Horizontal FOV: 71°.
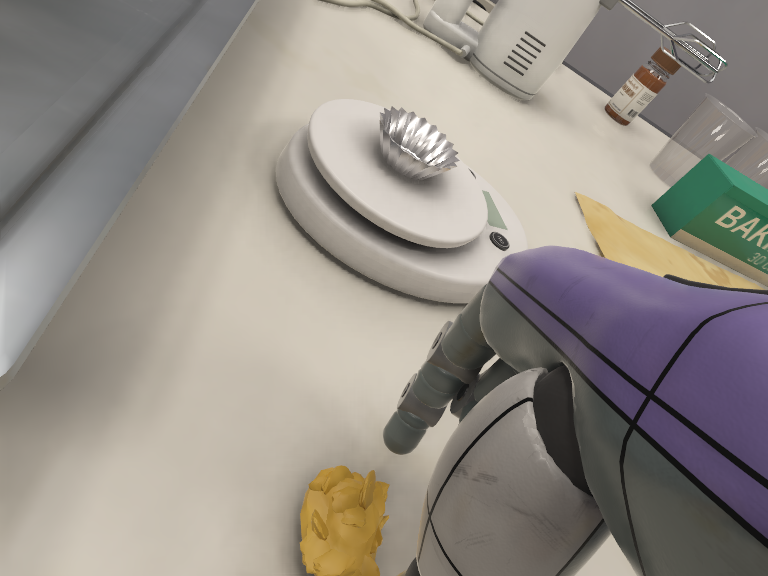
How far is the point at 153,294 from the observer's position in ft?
0.698

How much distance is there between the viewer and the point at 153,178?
0.252m

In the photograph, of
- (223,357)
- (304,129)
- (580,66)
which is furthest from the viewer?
(580,66)

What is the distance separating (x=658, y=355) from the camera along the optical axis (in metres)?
0.069

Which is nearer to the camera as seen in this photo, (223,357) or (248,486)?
(248,486)

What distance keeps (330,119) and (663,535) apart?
26.8 centimetres

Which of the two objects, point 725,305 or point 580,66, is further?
point 580,66

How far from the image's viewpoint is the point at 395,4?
23.89 inches

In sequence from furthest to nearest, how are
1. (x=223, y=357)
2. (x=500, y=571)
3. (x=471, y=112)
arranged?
1. (x=471, y=112)
2. (x=223, y=357)
3. (x=500, y=571)

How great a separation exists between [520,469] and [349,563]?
0.109 m

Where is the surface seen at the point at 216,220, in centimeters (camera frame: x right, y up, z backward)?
(-7.9, 3.2, -25.5)

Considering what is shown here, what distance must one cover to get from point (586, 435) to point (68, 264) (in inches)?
4.58

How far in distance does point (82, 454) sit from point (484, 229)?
24.0 cm

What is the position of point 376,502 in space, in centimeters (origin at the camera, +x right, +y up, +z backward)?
(-0.3, -7.4, -18.7)

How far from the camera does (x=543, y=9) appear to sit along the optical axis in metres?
0.538

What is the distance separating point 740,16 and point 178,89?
106.5cm

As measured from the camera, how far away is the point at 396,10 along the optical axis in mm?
563

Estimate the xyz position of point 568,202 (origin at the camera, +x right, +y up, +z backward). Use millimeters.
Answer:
(167, 77, -489)

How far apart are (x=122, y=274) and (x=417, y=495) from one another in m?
0.145

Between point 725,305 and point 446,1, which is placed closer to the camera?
point 725,305

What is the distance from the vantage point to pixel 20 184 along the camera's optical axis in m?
0.153

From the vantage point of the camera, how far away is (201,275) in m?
0.230

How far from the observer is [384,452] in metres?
0.220
